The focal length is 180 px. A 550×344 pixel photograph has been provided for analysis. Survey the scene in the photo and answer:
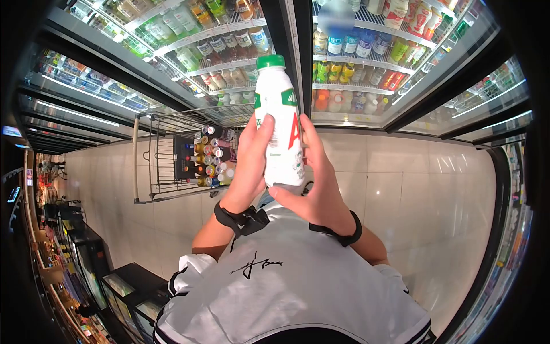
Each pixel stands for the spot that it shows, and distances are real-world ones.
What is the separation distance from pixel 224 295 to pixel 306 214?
16.2 centimetres

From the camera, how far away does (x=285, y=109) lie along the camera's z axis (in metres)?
0.22

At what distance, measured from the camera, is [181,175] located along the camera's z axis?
0.93 metres

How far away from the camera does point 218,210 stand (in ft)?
0.97

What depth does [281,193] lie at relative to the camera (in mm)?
231

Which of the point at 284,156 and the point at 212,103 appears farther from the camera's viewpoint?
the point at 212,103

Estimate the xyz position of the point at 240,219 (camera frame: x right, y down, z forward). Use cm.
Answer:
(-5.2, 9.5, 30.5)

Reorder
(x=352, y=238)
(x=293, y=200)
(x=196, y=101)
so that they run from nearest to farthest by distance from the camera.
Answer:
(x=293, y=200)
(x=352, y=238)
(x=196, y=101)

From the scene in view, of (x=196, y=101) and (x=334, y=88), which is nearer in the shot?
(x=334, y=88)

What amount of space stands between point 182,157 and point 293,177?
2.916ft

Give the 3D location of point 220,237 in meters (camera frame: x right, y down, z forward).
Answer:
(-0.099, 0.144, 0.324)

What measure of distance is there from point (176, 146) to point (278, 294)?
0.97 m

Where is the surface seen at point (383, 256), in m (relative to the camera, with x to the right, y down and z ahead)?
(0.263, 0.208, 0.304)

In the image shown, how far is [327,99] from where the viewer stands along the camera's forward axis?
102.6 centimetres

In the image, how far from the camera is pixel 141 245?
5.735ft

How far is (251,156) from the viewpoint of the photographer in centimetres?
23.6

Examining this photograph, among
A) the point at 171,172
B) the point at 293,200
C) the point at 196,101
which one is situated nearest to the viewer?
the point at 293,200

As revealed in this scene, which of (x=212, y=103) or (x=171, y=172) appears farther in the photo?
(x=212, y=103)

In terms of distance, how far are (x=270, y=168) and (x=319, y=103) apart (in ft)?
3.07

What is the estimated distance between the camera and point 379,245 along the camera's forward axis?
31.7cm

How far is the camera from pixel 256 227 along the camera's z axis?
306 millimetres

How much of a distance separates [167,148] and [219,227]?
76.1 centimetres

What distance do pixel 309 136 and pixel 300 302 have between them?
0.692 ft
